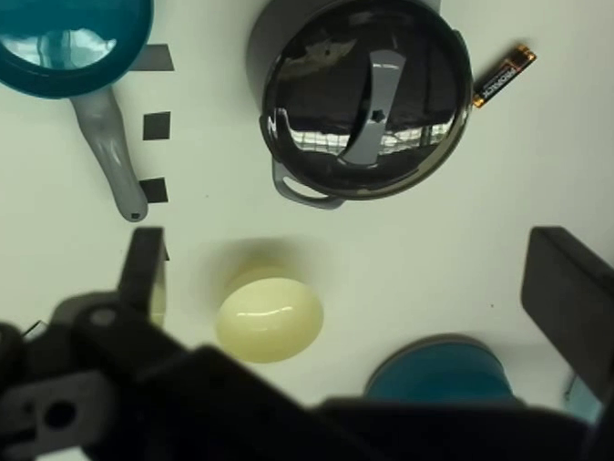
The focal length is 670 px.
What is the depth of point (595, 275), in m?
0.131
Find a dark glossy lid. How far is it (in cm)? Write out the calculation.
Pixel: (369, 86)
Edge pixels: (292, 174), (444, 22)
Span in the image = sqrt((444 - 292)**2 + (174 - 22)**2) = 215 px
Actual span ~ 11.1 cm
Distance from the camera = focal length * actual span / span in the image = 670 * 11.1 / 215 = 34.6 cm
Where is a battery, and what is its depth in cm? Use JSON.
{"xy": [519, 58], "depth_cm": 44.1}
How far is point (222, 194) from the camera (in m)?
0.477
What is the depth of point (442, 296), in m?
0.547
